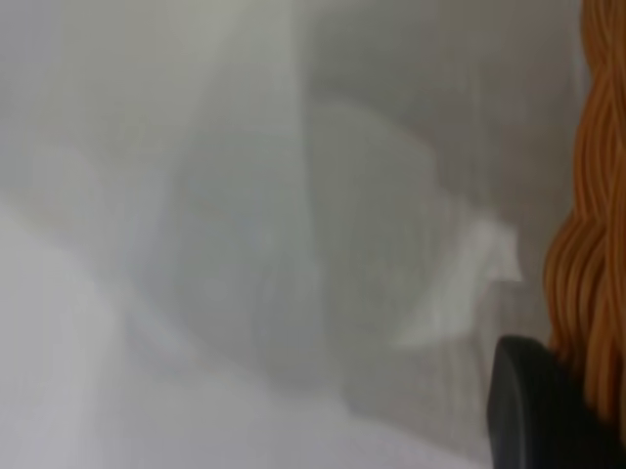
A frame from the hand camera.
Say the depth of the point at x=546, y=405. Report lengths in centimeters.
9.9 centimeters
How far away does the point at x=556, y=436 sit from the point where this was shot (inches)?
3.6 inches
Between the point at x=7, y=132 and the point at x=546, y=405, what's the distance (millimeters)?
231 millimeters
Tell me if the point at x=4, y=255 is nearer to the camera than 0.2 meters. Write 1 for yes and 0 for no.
0
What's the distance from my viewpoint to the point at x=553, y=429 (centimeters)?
9.2 centimeters
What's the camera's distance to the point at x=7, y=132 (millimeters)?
245 millimeters
